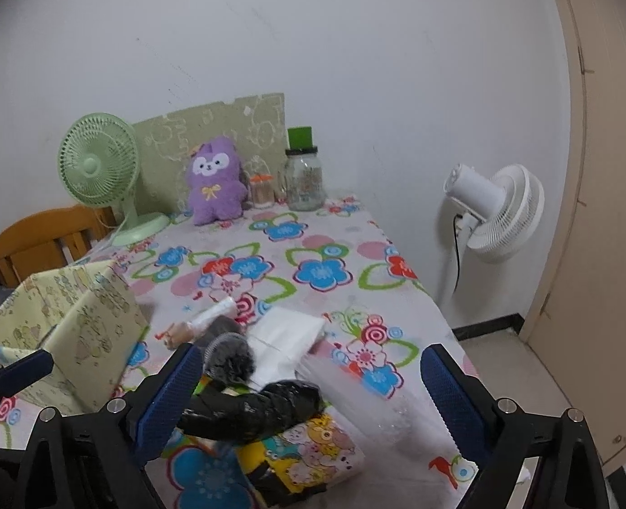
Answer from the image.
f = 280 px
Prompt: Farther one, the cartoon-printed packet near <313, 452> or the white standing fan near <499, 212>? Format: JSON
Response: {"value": "white standing fan"}

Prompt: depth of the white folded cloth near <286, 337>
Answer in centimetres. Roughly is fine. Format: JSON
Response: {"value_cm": 25}

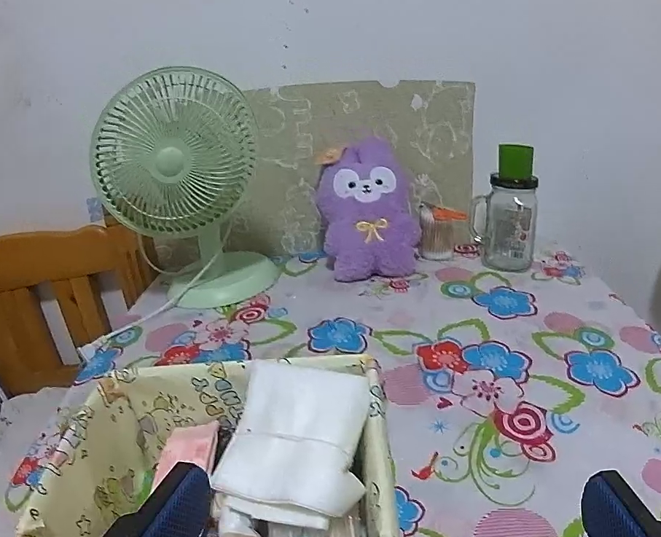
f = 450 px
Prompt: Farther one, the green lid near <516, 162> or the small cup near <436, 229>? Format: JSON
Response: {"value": "small cup"}

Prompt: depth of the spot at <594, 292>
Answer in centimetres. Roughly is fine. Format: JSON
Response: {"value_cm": 57}

